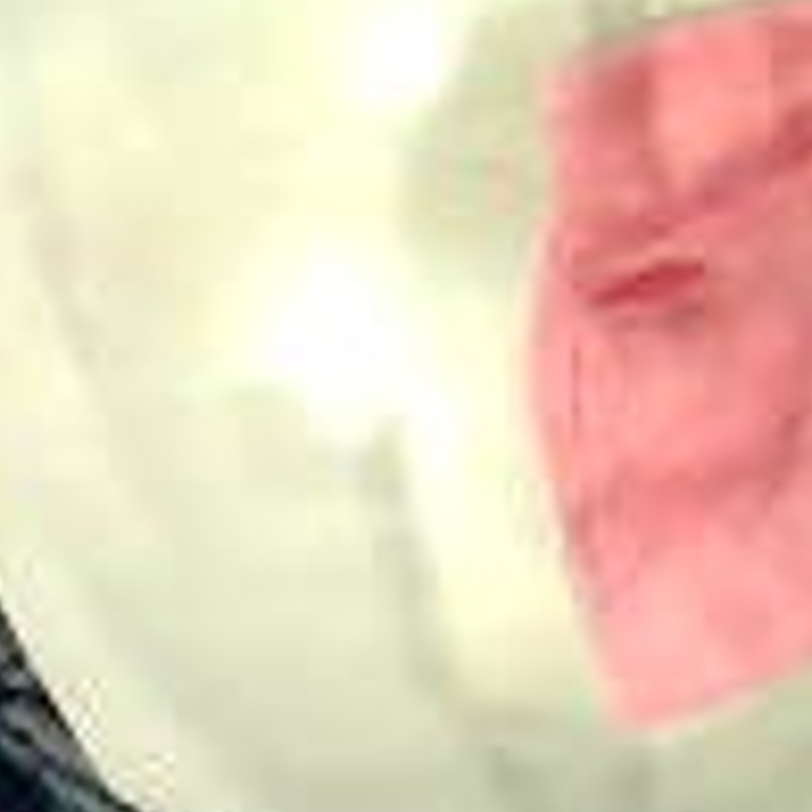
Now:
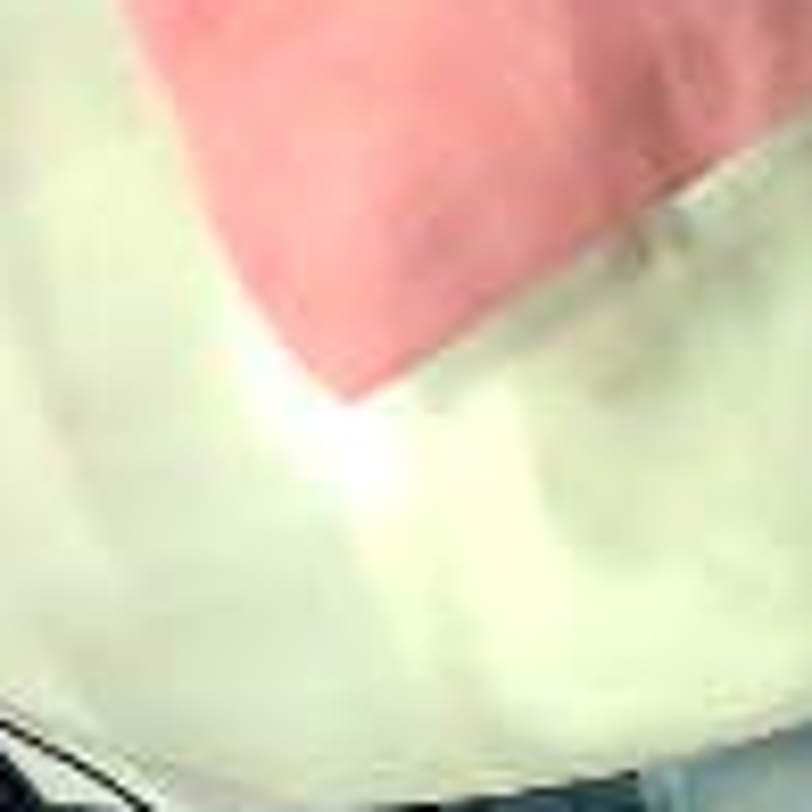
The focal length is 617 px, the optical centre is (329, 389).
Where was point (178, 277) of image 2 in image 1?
[508, 591]
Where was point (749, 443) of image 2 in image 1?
out of view
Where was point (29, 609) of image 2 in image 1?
[246, 768]
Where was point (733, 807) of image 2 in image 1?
out of view
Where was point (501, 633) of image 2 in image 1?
out of view
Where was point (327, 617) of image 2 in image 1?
[529, 803]
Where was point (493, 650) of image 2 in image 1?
out of view
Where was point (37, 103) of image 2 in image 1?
[412, 429]
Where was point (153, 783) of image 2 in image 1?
out of view
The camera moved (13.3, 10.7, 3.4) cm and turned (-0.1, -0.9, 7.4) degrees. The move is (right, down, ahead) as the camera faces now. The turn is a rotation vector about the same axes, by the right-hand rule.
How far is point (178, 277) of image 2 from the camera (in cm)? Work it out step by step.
Match in image 1: (508, 591)
Lens distortion: too large to triangulate
Depth by eye ≈ 19.8 cm
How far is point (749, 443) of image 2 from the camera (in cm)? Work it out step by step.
Match in image 1: out of view, so can't triangulate
Depth by eye ≈ 17.7 cm
